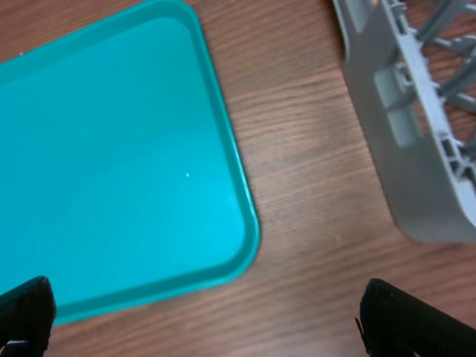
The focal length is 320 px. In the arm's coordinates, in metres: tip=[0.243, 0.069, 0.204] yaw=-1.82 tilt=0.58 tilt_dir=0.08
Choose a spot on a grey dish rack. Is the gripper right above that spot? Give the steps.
Grey dish rack: pixel (457, 201)
Where the gripper would land: (253, 241)
Gap right in the image: about 0.123 m
Gap up in the image: about 0.032 m
Image right, in the arm's axes = (cos(yaw), sin(yaw)) = (cos(-1.82), sin(-1.82)) = (-0.247, -0.969)
Image up, in the arm's axes = (-sin(yaw), cos(yaw)) = (0.969, -0.247)
Move = gap right * image right + gap up * image up = 0.123 * (-0.247, -0.969) + 0.032 * (0.969, -0.247) = (0.001, -0.127) m
New position = tip + move = (0.243, 0.069) + (0.001, -0.127) = (0.244, -0.058) m
Distance to move = sqrt(0.001^2 + (-0.127)^2) = 0.127 m
Lined up (within 0.02 m)? 0.127 >= 0.02, so no
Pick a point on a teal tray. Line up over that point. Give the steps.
Teal tray: pixel (71, 182)
Where the gripper would land: (253, 241)
Gap right in the image: about -0.198 m
Gap up in the image: about 0.057 m
Image right, in the arm's axes = (cos(yaw), sin(yaw)) = (cos(-1.82), sin(-1.82)) = (-0.247, -0.969)
Image up, in the arm's axes = (-sin(yaw), cos(yaw)) = (0.969, -0.247)
Move = gap right * image right + gap up * image up = -0.198 * (-0.247, -0.969) + 0.057 * (0.969, -0.247) = (0.104, 0.178) m
New position = tip + move = (0.243, 0.069) + (0.104, 0.178) = (0.347, 0.247) m
Distance to move = sqrt(0.104^2 + 0.178^2) = 0.206 m
Lined up to begin with (within 0.02 m)? 0.206 >= 0.02, so no
